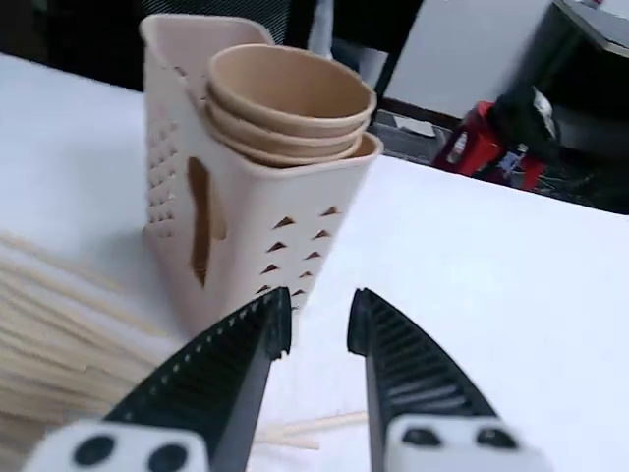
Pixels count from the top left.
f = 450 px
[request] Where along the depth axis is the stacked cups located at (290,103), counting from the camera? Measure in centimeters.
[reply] 22.3 cm.
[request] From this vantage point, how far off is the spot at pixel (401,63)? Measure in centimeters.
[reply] 181.5 cm.
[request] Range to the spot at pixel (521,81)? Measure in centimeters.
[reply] 177.9 cm.
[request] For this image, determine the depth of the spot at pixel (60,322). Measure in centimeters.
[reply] 27.6 cm.
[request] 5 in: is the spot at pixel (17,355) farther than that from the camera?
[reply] Yes.
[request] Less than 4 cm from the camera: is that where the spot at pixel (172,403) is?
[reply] No.
